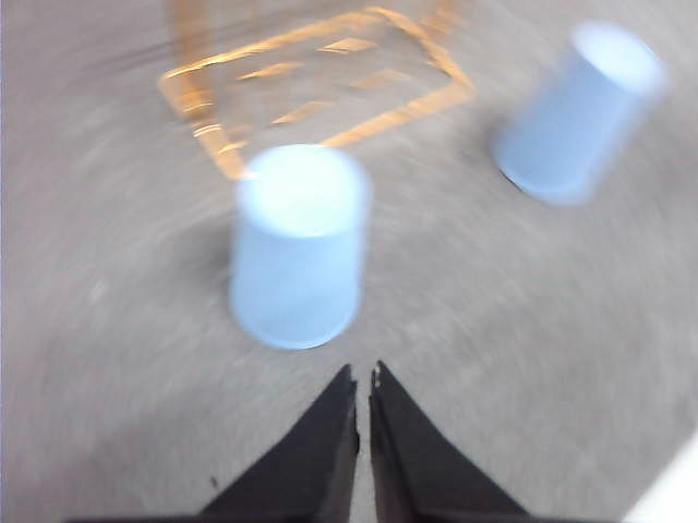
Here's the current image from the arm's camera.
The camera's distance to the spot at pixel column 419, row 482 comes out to 7.5 centimetres.
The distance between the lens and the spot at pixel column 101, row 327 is 30.6 centimetres.
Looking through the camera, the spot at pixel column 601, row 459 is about 30.1 centimetres away.
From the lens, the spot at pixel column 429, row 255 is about 36.5 centimetres away.
